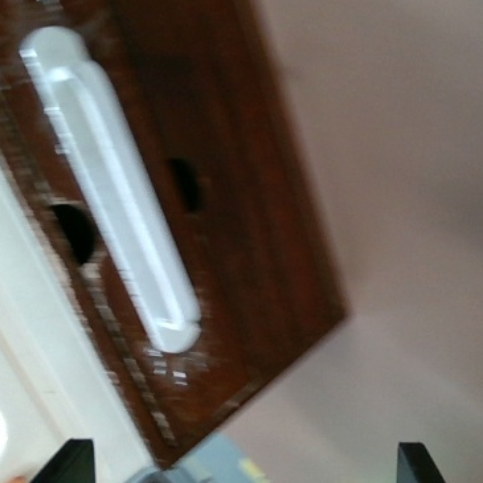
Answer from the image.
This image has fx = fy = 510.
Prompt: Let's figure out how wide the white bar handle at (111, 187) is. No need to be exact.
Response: 4 cm.

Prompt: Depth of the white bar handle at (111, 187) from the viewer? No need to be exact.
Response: 30 cm.

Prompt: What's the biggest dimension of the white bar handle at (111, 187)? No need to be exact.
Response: 21 cm.

